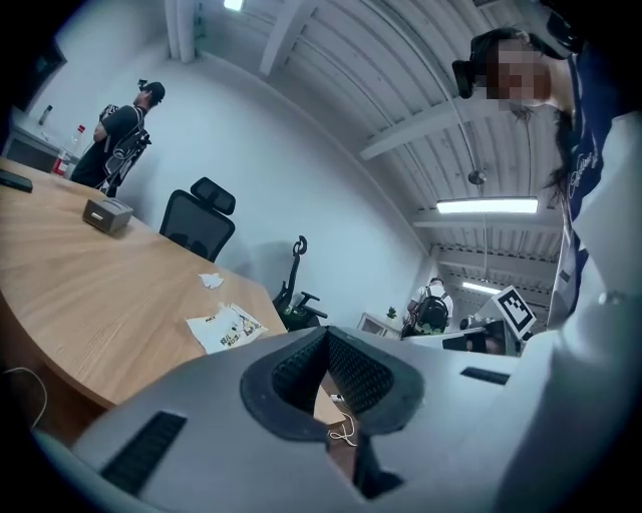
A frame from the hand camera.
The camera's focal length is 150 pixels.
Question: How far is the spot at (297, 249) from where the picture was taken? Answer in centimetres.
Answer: approx. 156.7cm

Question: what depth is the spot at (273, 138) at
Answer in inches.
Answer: approx. 58.2in

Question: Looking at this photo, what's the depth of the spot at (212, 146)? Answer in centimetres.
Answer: approx. 118.4cm

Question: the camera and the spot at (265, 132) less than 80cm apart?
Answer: no

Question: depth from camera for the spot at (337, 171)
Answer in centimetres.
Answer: approx. 193.4cm

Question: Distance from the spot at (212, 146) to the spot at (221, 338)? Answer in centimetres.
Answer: approx. 187.9cm

